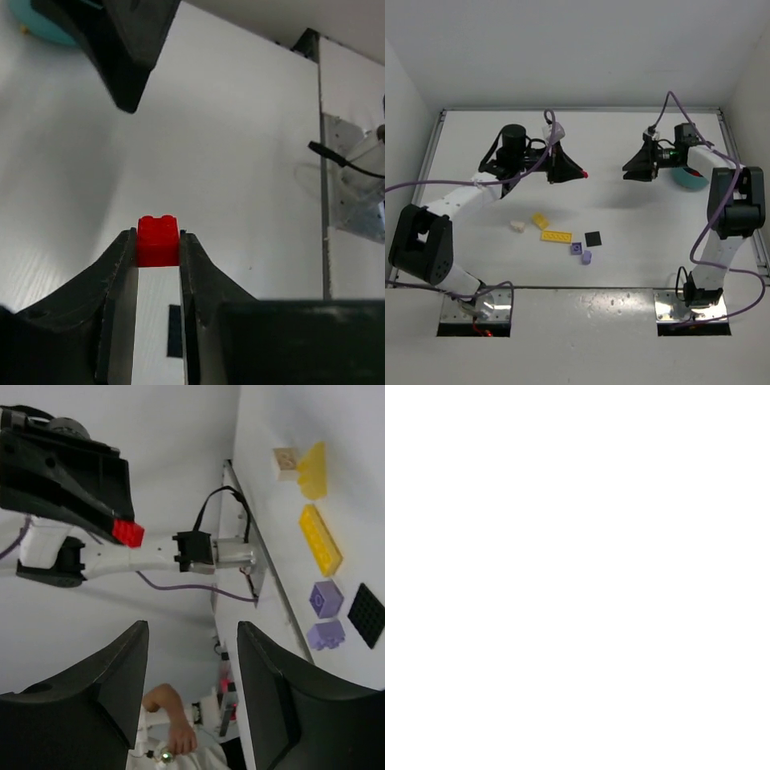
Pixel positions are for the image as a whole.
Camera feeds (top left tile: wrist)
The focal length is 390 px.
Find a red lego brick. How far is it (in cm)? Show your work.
Pixel: (157, 237)
Opposite edges: (136, 241), (179, 241)
Size in the image = 179 - 136 = 43 px
Actual size ≈ 1.5 cm
Distance from the camera = focal length · actual size / size in the image = 390 · 1.5 / 43 = 13.6 cm
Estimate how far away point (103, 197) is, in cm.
40.6
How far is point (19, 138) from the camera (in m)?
0.406
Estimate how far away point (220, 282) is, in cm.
9.3
